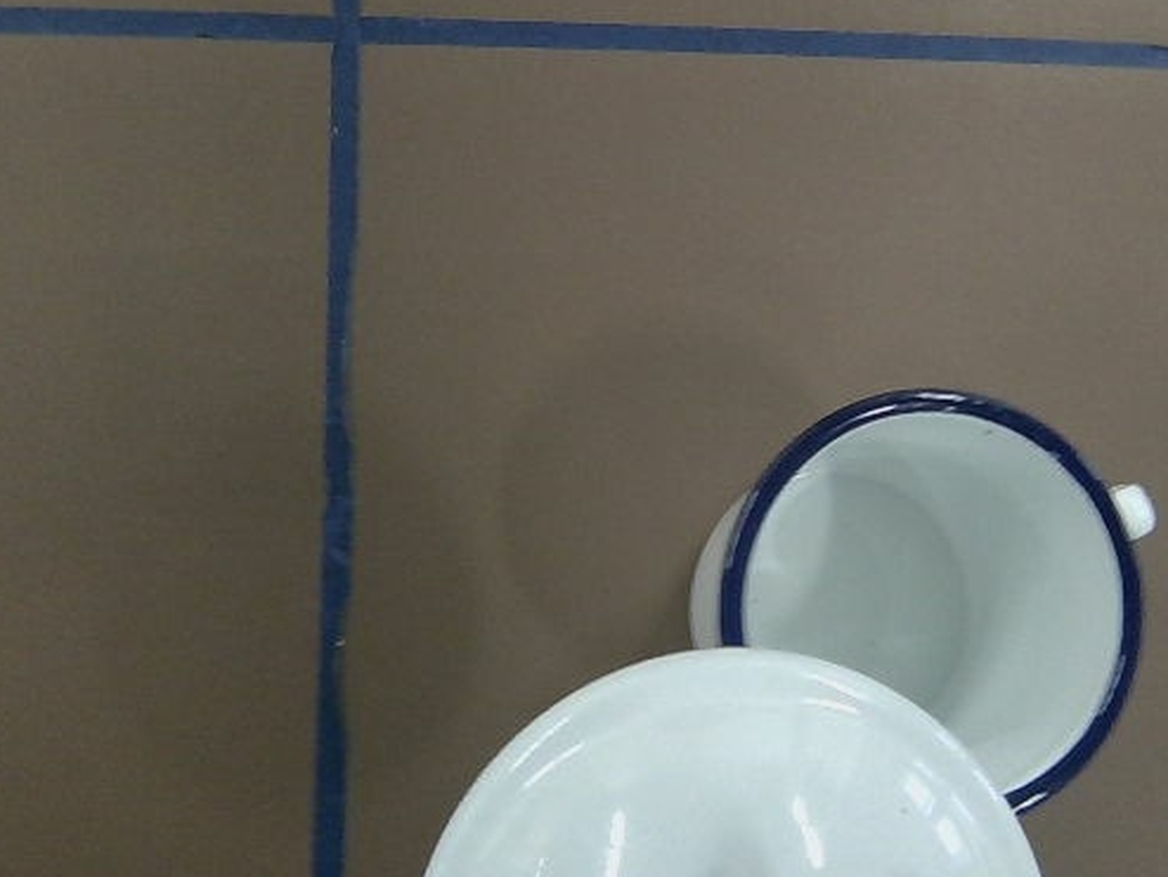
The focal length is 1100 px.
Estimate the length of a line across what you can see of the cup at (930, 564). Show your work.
Actual span ≈ 10.8 cm
Edge pixels: (760, 478), (1133, 668)
Span in pixels = √((1133 - 760)² + (668 - 478)²) = 419 px
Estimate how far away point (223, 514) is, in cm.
34.9
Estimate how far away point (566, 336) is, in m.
0.371
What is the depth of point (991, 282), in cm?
39.5
